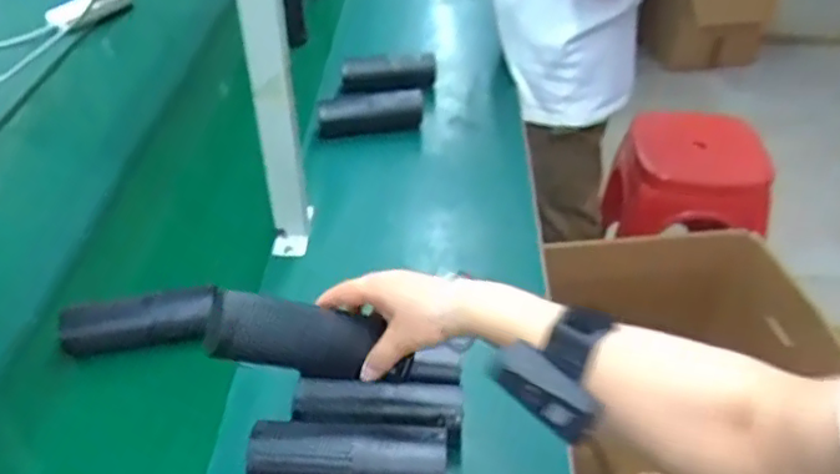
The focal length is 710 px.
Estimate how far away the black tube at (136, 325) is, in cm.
76.5
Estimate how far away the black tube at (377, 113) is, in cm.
108.8
